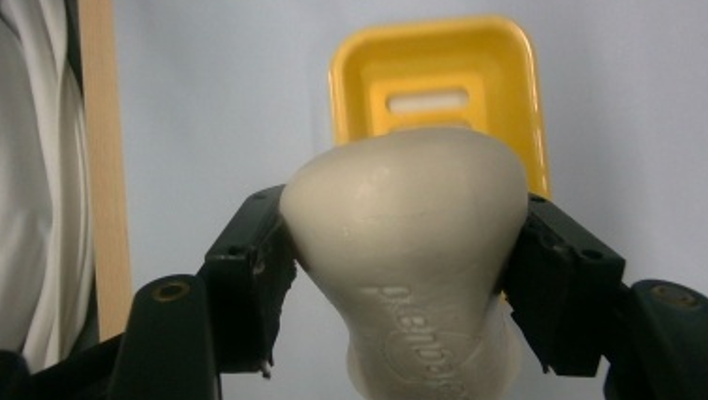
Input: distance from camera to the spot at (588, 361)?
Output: 71mm
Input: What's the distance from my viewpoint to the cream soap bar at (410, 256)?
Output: 65mm
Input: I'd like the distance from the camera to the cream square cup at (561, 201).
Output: No cream square cup visible
